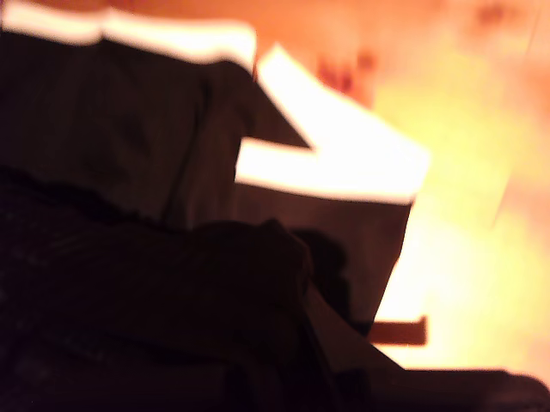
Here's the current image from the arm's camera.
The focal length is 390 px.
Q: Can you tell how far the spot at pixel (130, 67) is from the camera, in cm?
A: 35
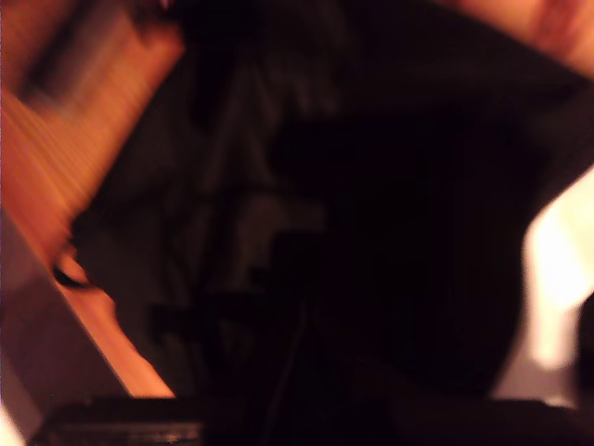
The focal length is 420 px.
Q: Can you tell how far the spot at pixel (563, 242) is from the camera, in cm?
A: 17
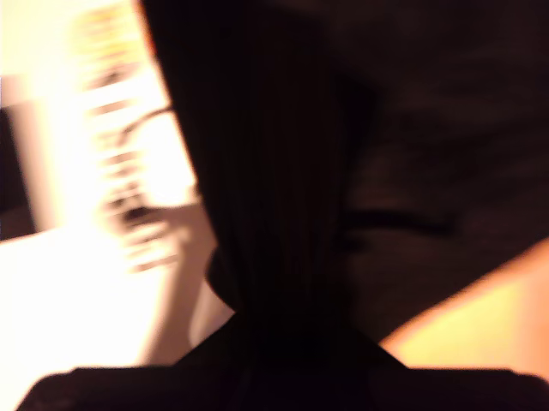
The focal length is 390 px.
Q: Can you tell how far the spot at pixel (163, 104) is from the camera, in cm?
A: 27
